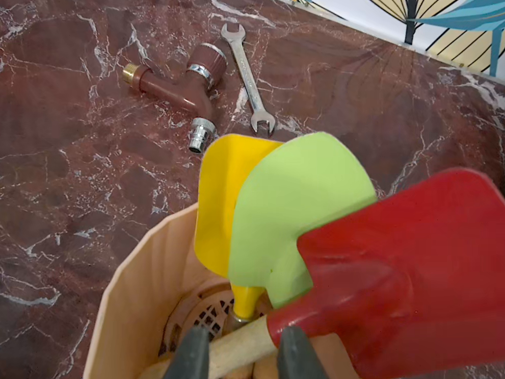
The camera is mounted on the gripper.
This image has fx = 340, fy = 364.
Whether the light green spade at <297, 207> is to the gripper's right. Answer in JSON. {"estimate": true}
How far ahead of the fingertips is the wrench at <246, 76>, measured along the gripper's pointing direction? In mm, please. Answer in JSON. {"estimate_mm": 314}
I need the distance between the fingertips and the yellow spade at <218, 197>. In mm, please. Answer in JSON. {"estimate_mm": 88}
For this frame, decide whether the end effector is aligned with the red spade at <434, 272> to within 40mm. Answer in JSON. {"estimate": false}
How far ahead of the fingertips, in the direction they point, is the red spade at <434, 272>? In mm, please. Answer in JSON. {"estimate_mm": 41}
